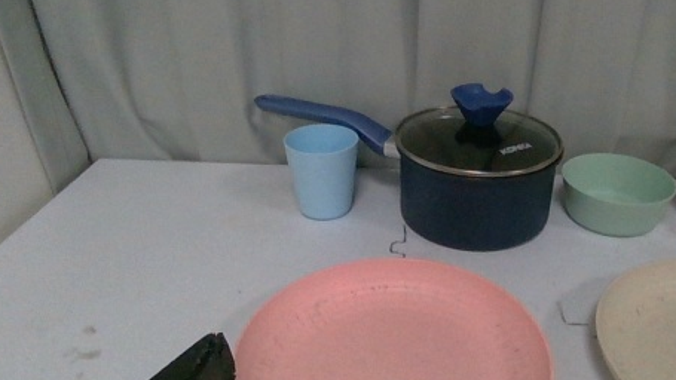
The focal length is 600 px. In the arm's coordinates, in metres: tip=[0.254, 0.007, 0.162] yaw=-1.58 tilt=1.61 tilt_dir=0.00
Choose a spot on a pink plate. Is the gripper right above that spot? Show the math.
Pink plate: pixel (392, 373)
Going straight down, the gripper lands: below the image
Gap right in the image ≈ -0.010 m
Gap up in the image ≈ 0.261 m
Image right, in the arm's axes = (cos(yaw), sin(yaw)) = (cos(-1.58), sin(-1.58)) = (-0.009, -1.000)
Image up, in the arm's axes = (-sin(yaw), cos(yaw)) = (1.000, -0.009)
Move = gap right × image right + gap up × image up = -0.010 × (-0.009, -1.000) + 0.261 × (1.000, -0.009) = (0.261, 0.008) m
Target = tip + move = (0.254, 0.007) + (0.261, 0.008) = (0.515, 0.015) m
Distance to move = √(0.261² + 0.008²) = 0.261 m
Lined up (within 0.02 m)? 0.261 ≥ 0.02, so no
